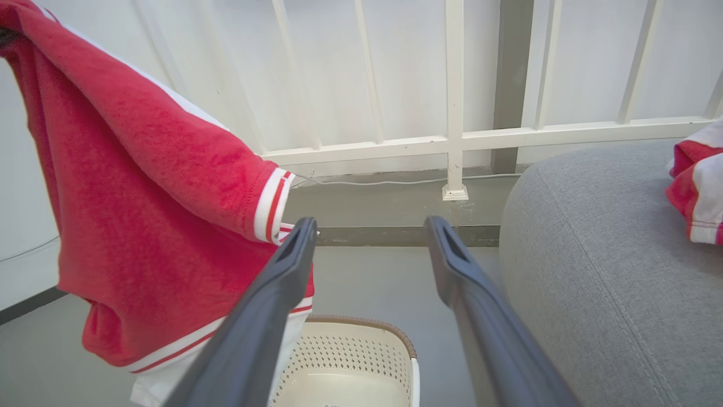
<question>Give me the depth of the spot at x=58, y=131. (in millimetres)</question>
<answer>143</answer>
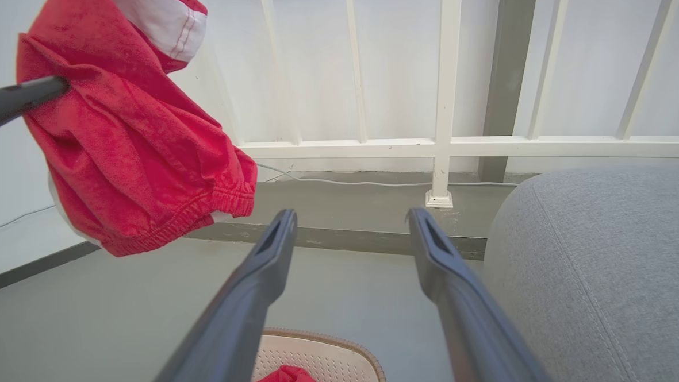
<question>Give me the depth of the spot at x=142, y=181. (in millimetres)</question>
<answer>186</answer>
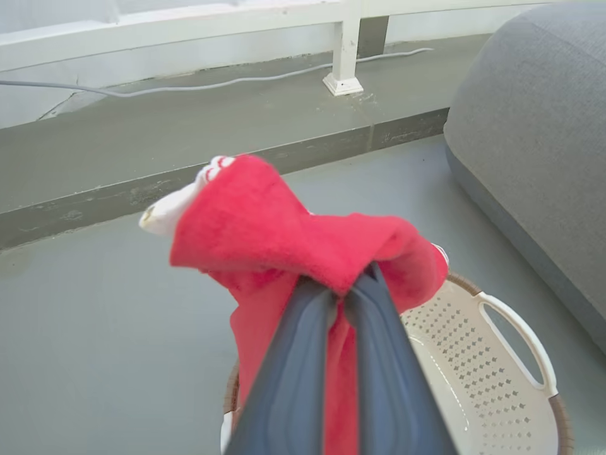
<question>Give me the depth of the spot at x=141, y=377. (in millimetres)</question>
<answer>419</answer>
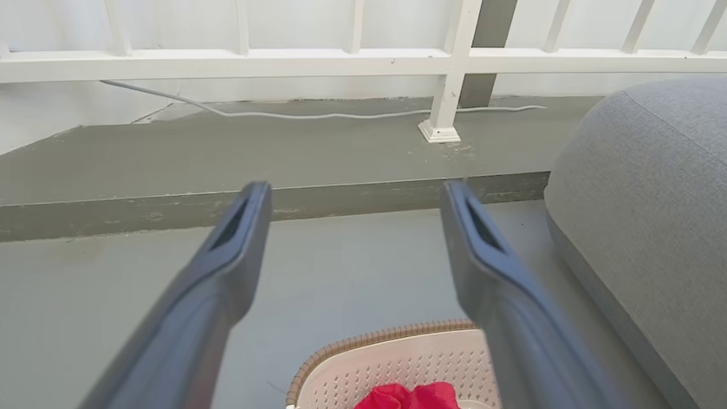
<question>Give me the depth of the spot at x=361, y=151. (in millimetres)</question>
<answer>823</answer>
